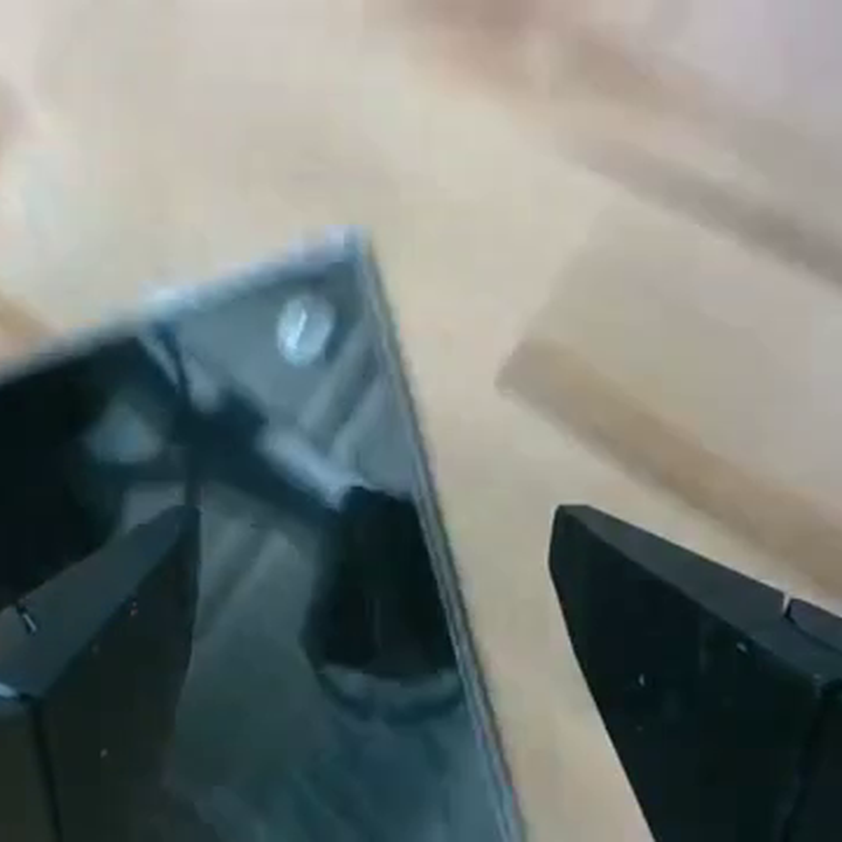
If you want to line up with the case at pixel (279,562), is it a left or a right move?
Pretty sure it's left.
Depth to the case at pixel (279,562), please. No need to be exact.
17cm, roughly.
